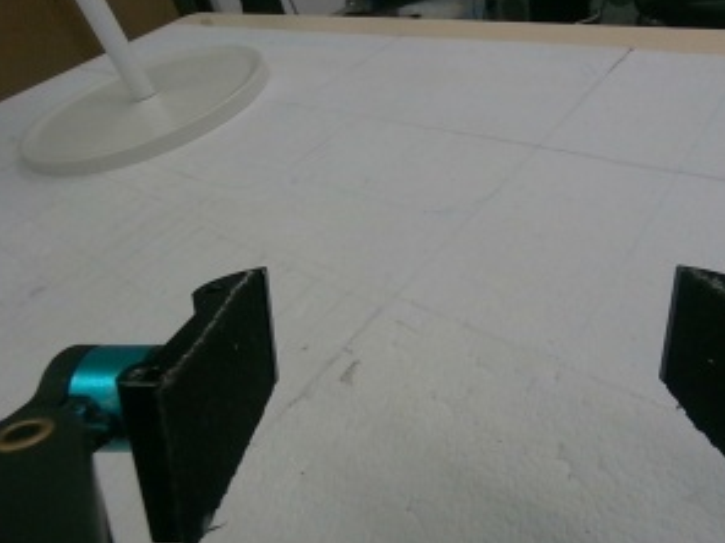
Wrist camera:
Input: depth of pixel (427, 179)
Output: 0.280 m
Input: Seen from the camera, which is farther off, pixel (157, 11) or pixel (442, 465)?
Output: pixel (157, 11)
Input: Using depth, how far is pixel (442, 465) from pixel (157, 11)?
Output: 1.564 m
Input: Let me know the depth of pixel (356, 116).
Output: 0.362 m
Input: distance camera pixel (13, 28)
Output: 1.270 m
Input: What's the camera's distance to pixel (385, 96)?
Output: 0.373 m
Input: From where this photo was taken, how far away is pixel (33, 174)?
Output: 0.430 m
Input: I'm wondering how far pixel (356, 116) is from pixel (13, 28).
Output: 1.269 m
